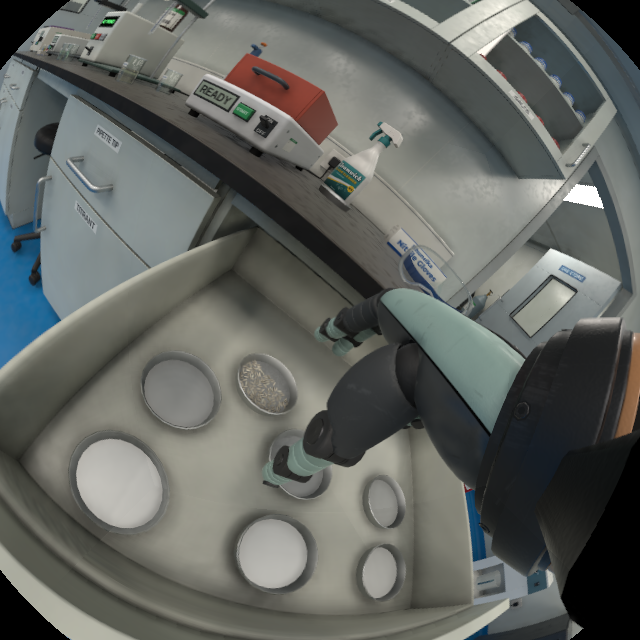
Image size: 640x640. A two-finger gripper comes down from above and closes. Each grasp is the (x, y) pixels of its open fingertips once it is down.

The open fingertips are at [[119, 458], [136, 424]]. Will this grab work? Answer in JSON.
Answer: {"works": true}

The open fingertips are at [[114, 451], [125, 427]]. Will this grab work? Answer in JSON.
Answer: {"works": true}

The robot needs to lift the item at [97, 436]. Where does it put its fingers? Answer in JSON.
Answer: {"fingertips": [[145, 474], [172, 464]]}

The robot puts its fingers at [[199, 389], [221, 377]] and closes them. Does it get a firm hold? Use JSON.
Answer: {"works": true}

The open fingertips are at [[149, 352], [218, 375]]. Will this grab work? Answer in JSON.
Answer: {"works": false, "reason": "blocked"}

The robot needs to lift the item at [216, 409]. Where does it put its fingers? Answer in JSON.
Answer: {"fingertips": [[201, 404], [225, 417]]}

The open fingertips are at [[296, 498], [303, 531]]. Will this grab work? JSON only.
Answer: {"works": false, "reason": "finger_hits_object"}

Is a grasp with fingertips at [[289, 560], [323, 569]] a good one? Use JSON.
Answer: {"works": true}

